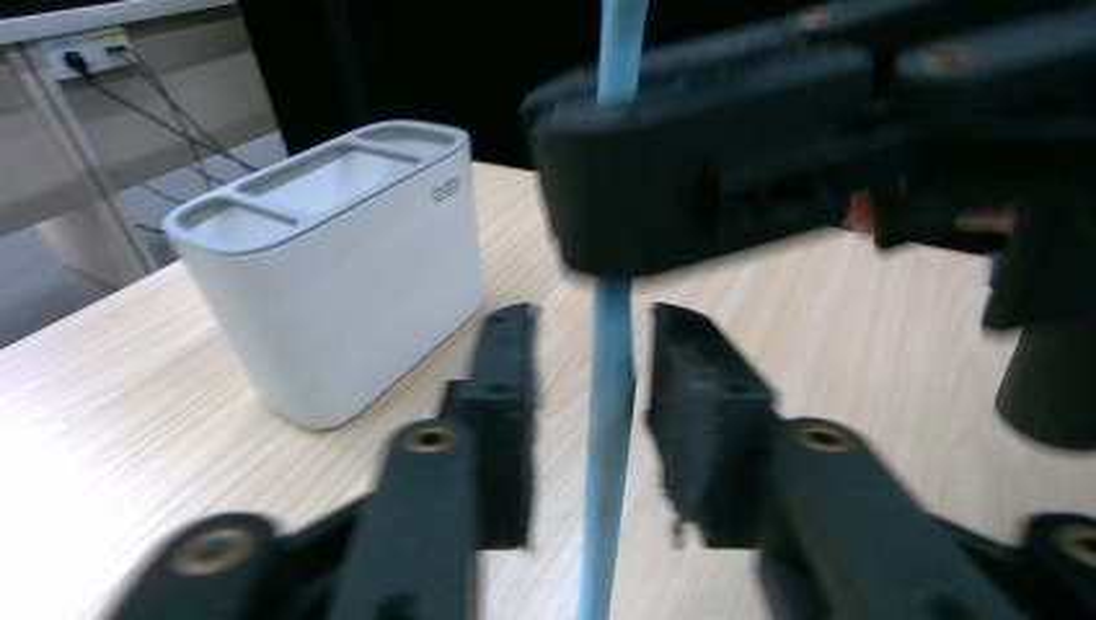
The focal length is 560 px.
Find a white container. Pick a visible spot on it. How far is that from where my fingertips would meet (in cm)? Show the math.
Where the fingertips would meet: at (595, 347), depth ≈ 11.4 cm
White container: at (329, 246), depth ≈ 24.2 cm
Ahead = object depth - fingertip depth = 24.2 - 11.4 = 12.8 cm
Right of the fingertips ≈ -10.4 cm
Down from the fingertips ≈ -3.5 cm
Straight-line distance = sqrt(ahead^2 + right^2 + down^2) = sqrt(12.8^2 + (-10.4)^2 + (-3.5)^2) = 16.9 cm
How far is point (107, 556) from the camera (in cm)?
24.0
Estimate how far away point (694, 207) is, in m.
0.055
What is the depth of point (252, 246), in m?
0.220
